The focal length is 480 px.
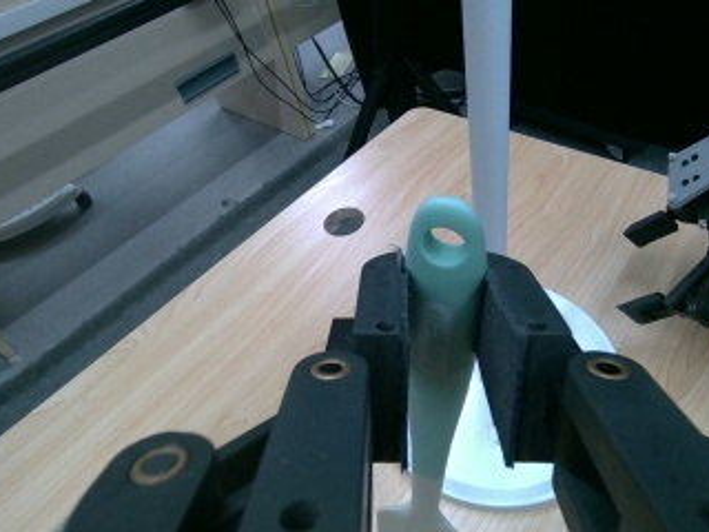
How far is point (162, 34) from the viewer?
1.369 meters

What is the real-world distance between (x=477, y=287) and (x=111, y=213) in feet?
6.372

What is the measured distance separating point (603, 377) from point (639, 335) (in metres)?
0.396

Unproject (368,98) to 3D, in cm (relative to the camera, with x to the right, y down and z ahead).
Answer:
(5.0, -54.4, 155.7)

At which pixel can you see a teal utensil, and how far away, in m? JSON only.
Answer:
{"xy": [442, 320], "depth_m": 0.102}

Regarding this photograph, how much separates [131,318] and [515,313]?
150.5cm

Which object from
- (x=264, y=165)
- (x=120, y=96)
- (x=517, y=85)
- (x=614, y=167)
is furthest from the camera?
(x=264, y=165)

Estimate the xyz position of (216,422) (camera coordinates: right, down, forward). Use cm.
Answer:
(-12.0, 13.7, 43.0)

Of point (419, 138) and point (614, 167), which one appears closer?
point (614, 167)

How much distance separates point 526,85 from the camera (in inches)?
60.99

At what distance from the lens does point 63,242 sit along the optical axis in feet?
5.711

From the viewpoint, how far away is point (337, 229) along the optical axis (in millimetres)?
576

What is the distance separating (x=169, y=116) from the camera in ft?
4.870

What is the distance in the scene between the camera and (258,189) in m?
1.729

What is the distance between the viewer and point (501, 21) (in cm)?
18.8

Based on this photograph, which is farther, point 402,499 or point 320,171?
point 320,171

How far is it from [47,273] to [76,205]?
330 millimetres

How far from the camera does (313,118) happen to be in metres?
1.907
